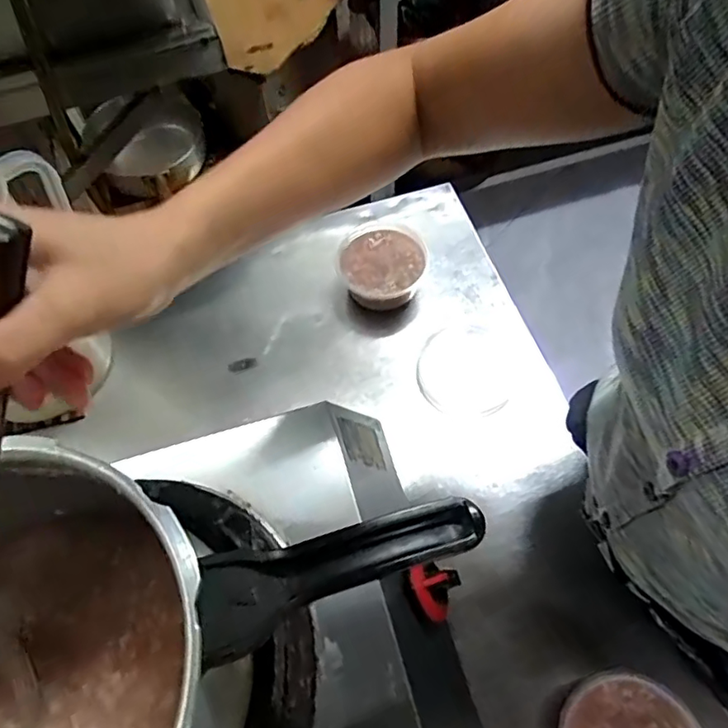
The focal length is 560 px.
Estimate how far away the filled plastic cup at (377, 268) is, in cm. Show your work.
Endpoints: (338, 265), (427, 265)
True size ≈ 11.5 cm
Apparent size = 427 − 338 = 89 px
Distance = focal length × true size / apparent size = 560 × 11.5 / 89 = 72.4 cm
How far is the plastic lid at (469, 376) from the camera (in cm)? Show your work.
Endpoints: (415, 373), (508, 373)
True size ≈ 11.3 cm
Apparent size = 508 − 415 = 93 px
Distance = focal length × true size / apparent size = 560 × 11.3 / 93 = 68.0 cm
